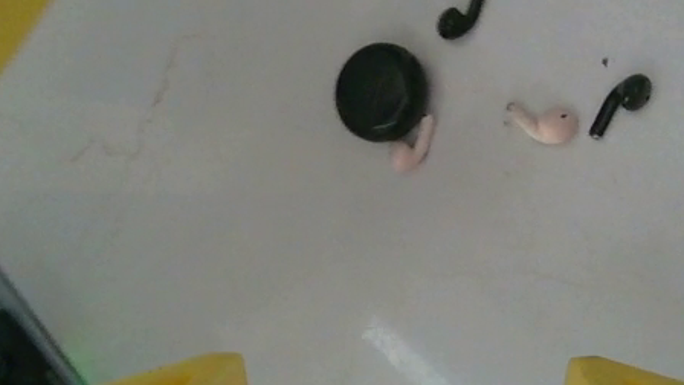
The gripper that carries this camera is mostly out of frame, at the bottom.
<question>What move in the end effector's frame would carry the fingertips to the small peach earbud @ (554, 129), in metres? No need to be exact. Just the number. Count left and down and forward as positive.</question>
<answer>(-0.07, 0.03, 0.18)</answer>
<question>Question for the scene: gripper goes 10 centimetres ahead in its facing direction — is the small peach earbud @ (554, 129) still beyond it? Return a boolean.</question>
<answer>True</answer>
